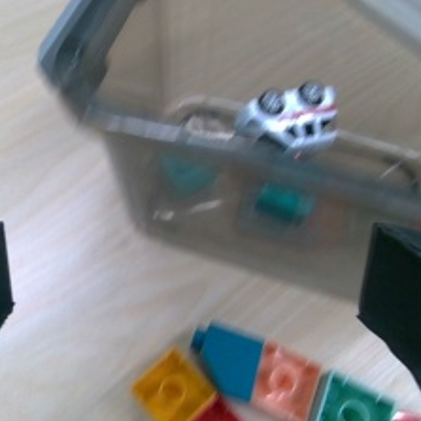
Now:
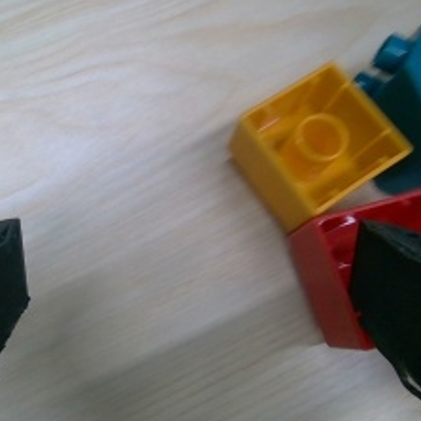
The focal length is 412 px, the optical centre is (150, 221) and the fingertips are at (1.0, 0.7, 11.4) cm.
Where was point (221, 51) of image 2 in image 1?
[122, 324]
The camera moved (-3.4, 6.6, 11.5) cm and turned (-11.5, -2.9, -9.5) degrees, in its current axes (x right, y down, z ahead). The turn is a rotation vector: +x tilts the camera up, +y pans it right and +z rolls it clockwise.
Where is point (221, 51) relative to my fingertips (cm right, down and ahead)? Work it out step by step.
Same point in image 1: (122, 324)
Lens distortion: small
Corrected for the turn = (122, 324) rotated by (11.5, 2.9, 9.5) degrees = (134, 235)
Parallax in y = 235 − 51 = 184 px
Pixels from centre = 235 − 221 = 14 px
Depth = (focal length × move down − pixels from centre × move ahead) / parallax = (412 × 6.6 − 14 × 11.5) / 184 = (2719.2 − 161) / 184 = 2558.2 / 184 = 13.9 cm
Right of the camera = (x − centre x) × depth / focal length = (221 − 150) × 13.9 / 412 = 2.4 cm
Down from the camera = (y − centre y) × depth / focal length = (51 − 221) × 13.9 / 412 = -5.7 cm
From the fingertips = (right, down, depth) − fingertips = (2.4, -5.7, 13.9) − (1.0, 0.7, 11.4) = (1.4, -6.4, 2.5) cm
Is that point where the fingertips would close? no
